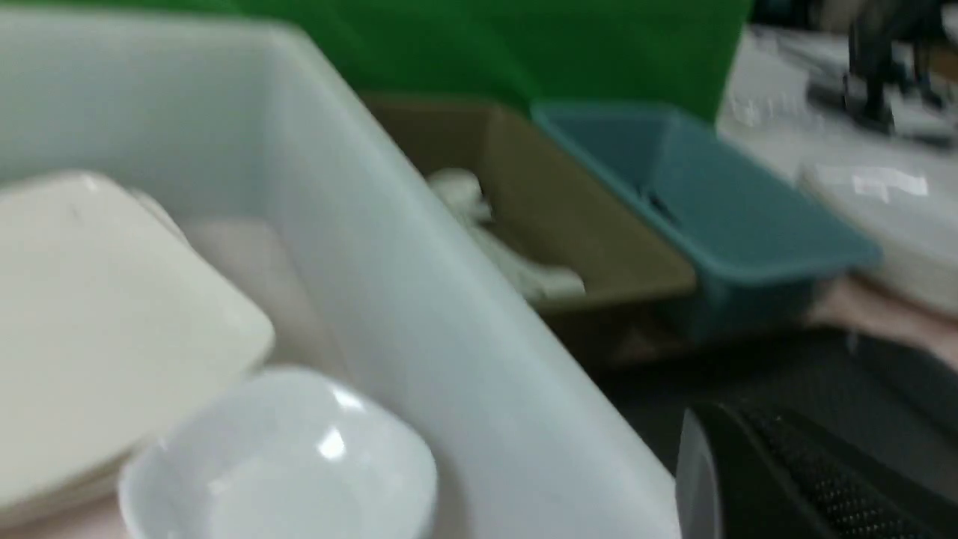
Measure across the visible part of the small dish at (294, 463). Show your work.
Real span ≈ 12.9 cm
Opposite edges: (142, 453), (430, 453)
Apparent span = 430 − 142 = 288 px
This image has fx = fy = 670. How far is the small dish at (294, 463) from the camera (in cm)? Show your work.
Depth = focal length × real span ÷ apparent span = 670 × 12.9 ÷ 288 = 30.0 cm
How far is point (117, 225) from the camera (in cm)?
44.8
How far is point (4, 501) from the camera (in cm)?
29.4
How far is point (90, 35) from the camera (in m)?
0.444
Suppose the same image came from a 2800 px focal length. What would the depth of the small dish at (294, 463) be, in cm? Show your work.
Depth = focal length × real span ÷ apparent span = 2800 × 12.9 ÷ 288 = 125.4 cm
